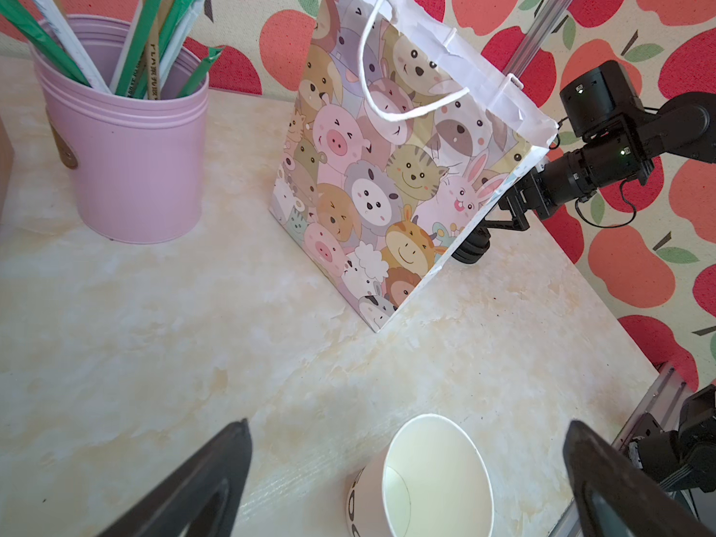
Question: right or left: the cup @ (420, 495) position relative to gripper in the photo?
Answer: right

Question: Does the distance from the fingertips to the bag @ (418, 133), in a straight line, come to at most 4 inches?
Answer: No.

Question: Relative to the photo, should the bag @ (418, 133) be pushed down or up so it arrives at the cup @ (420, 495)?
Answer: down

